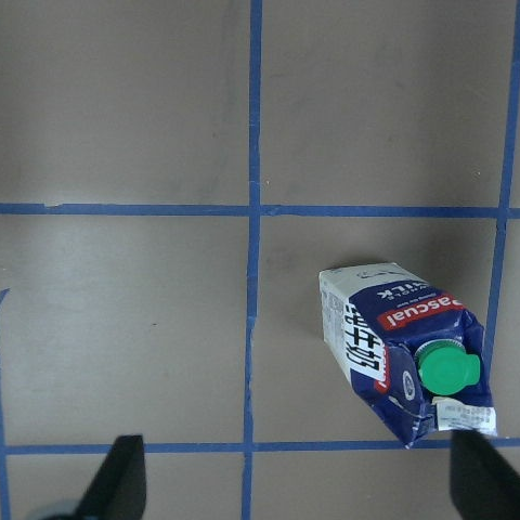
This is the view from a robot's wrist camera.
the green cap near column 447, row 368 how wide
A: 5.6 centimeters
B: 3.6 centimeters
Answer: B
